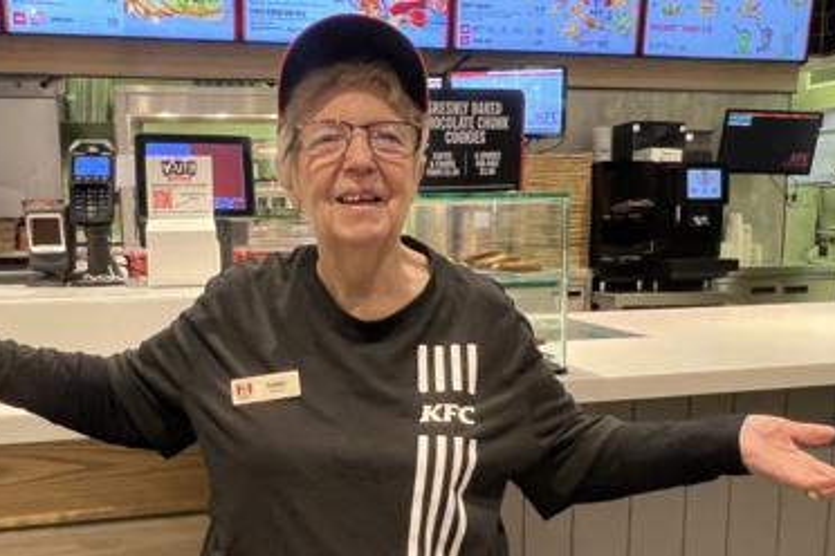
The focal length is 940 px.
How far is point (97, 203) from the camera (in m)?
1.810
